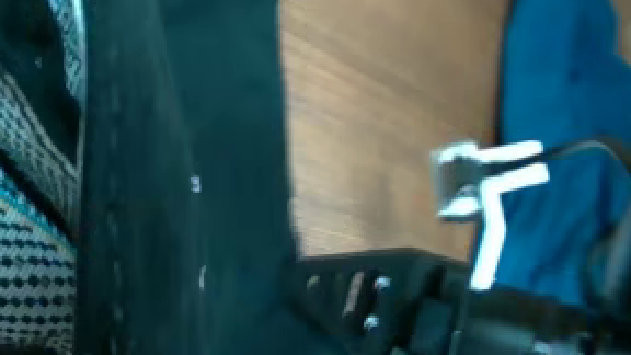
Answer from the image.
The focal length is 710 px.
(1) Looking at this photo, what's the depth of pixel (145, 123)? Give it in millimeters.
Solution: 87 mm.
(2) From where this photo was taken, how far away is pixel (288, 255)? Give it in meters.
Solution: 0.417 m.
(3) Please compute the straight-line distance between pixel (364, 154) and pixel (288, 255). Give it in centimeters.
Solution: 11.6 cm.
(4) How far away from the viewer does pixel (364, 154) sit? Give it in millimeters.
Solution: 503 mm.
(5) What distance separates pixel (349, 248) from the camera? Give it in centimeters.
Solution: 48.5 cm.
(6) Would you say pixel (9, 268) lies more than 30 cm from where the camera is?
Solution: No.
